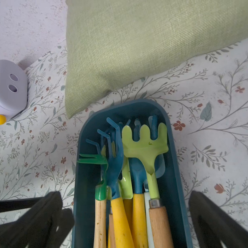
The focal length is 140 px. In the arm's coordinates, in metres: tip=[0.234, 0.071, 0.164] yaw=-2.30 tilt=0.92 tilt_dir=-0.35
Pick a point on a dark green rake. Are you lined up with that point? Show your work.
Dark green rake: pixel (92, 159)
Spot straight below the gripper: (166, 189)
Offset right in the picture ≈ -0.110 m
Offset up in the picture ≈ 0.041 m
Picture right, in the arm's axes = (cos(yaw), sin(yaw)) = (cos(-2.30), sin(-2.30)) = (-0.666, -0.746)
Picture up, in the arm's axes = (-sin(yaw), cos(yaw)) = (0.746, -0.666)
Move = offset right × picture right + offset up × picture up = -0.110 × (-0.666, -0.746) + 0.041 × (0.746, -0.666) = (0.104, 0.055) m
Target = tip + move = (0.234, 0.071) + (0.104, 0.055) = (0.338, 0.126) m
Distance to move = √(0.104² + 0.055²) = 0.118 m
Lined up (within 0.02 m)? 0.118 ≥ 0.02, so no
